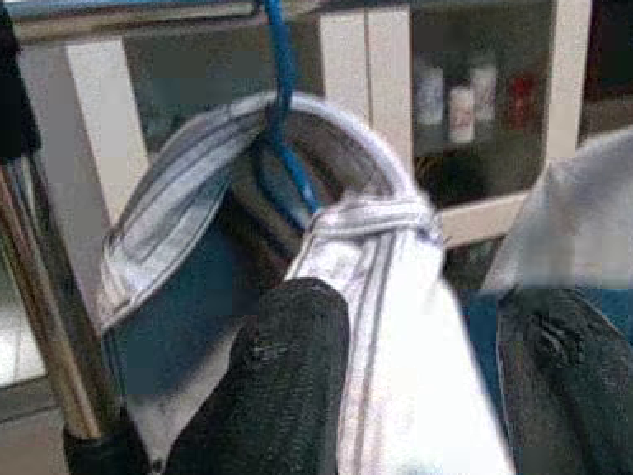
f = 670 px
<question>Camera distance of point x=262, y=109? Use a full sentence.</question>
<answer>The camera's distance to point x=262, y=109 comes out to 26.3 cm.</answer>
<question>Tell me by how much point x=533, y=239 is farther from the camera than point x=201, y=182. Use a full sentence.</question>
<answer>Subtracting the depth of point x=201, y=182 from that of point x=533, y=239 gives 17.6 cm.</answer>
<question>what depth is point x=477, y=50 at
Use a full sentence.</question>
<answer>The camera is separated from point x=477, y=50 by 101.7 cm.</answer>
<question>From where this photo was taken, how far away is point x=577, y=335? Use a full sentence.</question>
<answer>Along the camera's viewing axis, point x=577, y=335 is 7.6 cm out.</answer>
